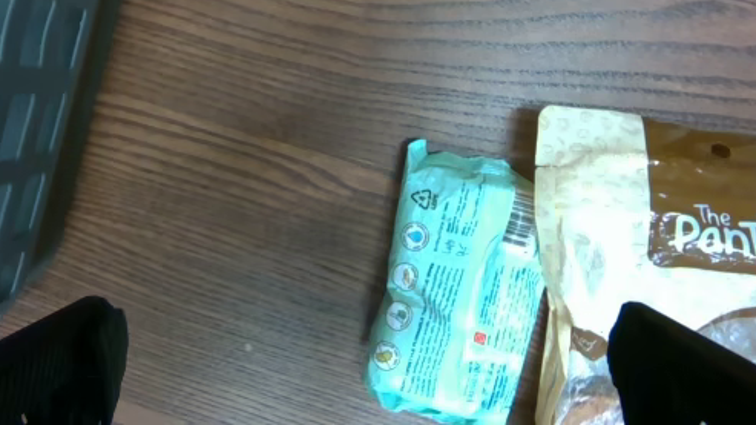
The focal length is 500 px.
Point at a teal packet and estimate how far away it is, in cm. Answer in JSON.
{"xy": [456, 319], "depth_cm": 22.6}
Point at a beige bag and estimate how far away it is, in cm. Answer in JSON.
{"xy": [693, 218], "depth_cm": 19.8}
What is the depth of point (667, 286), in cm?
20.9
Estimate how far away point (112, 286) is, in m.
0.266
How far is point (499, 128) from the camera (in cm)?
24.5
